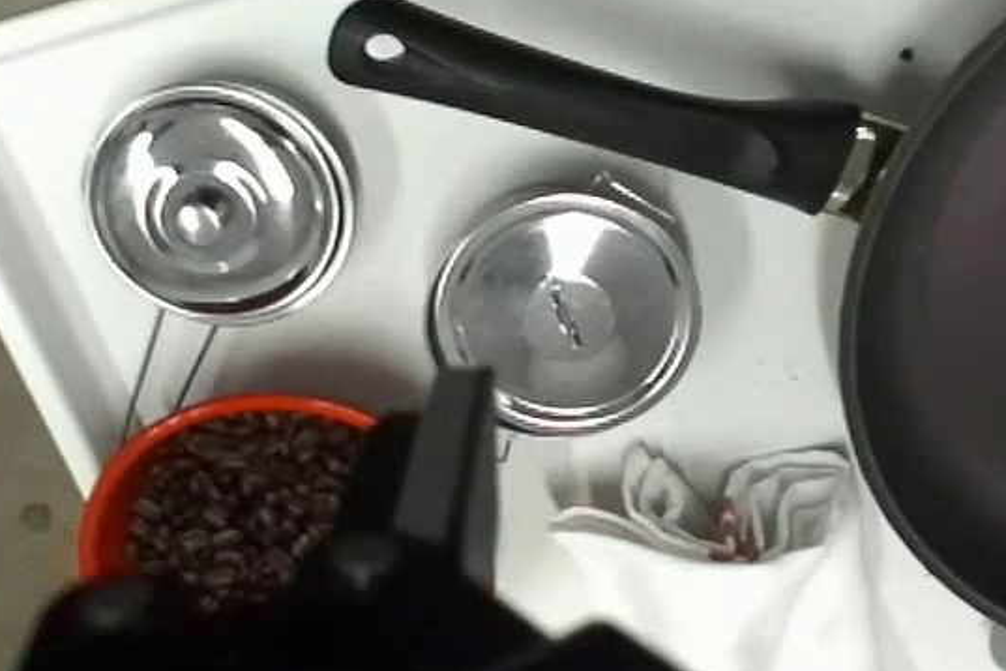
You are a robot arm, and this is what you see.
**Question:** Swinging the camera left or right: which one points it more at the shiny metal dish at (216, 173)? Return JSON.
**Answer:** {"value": "left"}

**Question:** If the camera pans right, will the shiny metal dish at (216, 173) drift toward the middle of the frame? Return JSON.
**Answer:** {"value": "no"}

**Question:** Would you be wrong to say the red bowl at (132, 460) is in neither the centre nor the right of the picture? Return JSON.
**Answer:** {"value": "no"}

